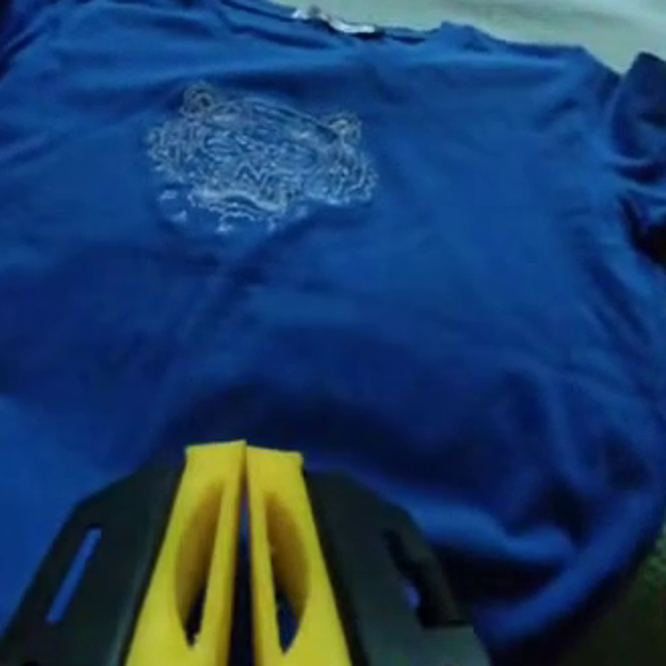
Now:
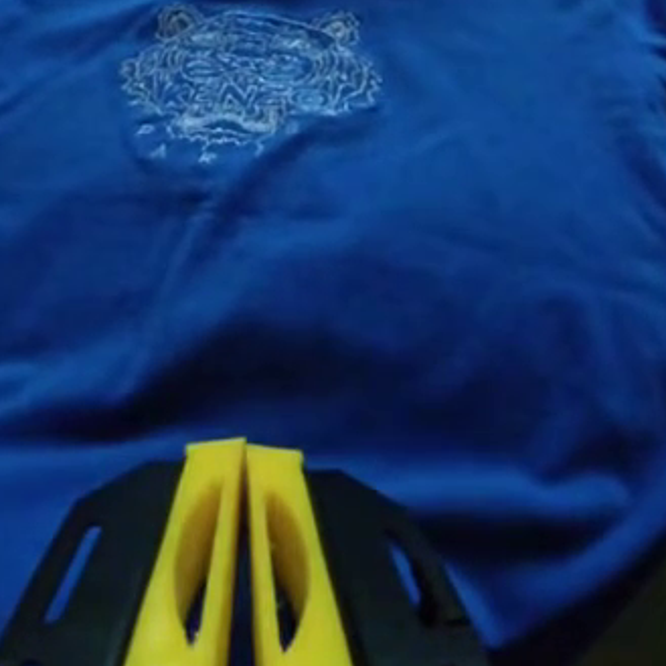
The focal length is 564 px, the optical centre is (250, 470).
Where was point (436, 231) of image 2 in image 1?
[419, 313]
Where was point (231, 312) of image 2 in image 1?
[240, 366]
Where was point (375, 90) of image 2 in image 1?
[372, 185]
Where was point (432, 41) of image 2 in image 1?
[424, 147]
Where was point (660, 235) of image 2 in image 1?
[609, 329]
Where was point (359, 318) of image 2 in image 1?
[351, 382]
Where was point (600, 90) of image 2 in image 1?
[565, 201]
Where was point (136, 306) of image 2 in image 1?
[152, 351]
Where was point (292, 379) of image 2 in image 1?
[289, 429]
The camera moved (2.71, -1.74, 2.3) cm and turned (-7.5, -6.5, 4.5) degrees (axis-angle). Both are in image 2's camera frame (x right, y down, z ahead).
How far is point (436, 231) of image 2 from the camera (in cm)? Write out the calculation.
Match in image 1: (419, 313)
Lens distortion: too large to triangulate
Depth by eye ≈ 22.6 cm
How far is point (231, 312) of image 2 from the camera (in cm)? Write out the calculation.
Match in image 1: (240, 366)
Lens distortion: small
Corrected for the turn = (240, 366) rotated by (7.5, 6.5, -4.5) degrees = (293, 285)
Disparity in x = 293 - 231 = 62 px
Pixels from centre = 293 - 250 = 43 px
Depth = (focal length · move right - pixels from centre · move ahead) / disparity = (564 · 2.71 - 43 · 2.3) / 62 = (1528.44 - 98.9) / 62 = 1429.54 / 62 = 23.1 cm
